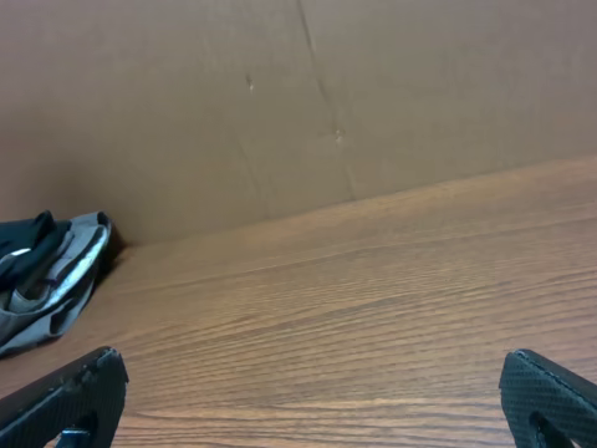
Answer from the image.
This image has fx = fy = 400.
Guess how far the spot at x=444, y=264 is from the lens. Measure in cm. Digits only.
42.1
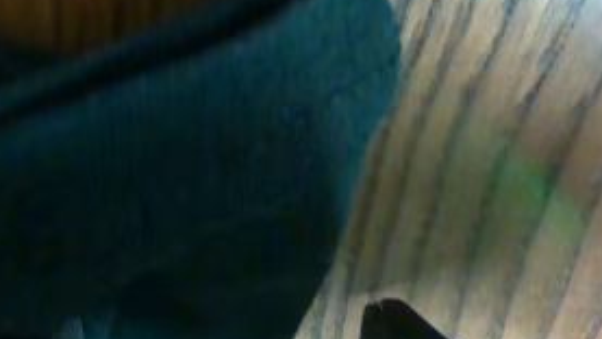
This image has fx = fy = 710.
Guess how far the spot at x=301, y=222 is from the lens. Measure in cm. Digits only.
8.9
